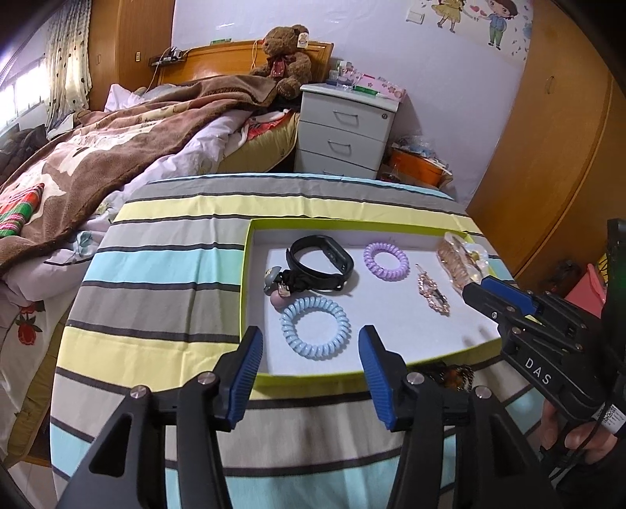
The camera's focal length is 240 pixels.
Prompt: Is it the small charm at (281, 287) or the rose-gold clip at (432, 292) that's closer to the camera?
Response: For the small charm at (281, 287) versus the rose-gold clip at (432, 292), closer to the camera is the small charm.

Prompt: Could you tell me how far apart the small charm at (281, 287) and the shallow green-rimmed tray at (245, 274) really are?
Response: A string stretched from the small charm at (281, 287) to the shallow green-rimmed tray at (245, 274) would measure 3 centimetres.

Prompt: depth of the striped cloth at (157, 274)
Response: From the lens, the striped cloth at (157, 274) is about 21 centimetres away.

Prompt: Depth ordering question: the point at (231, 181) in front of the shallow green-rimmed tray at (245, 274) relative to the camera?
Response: no

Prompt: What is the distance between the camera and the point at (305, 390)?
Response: The depth of the point at (305, 390) is 16 centimetres.

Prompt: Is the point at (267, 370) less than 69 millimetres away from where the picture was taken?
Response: no

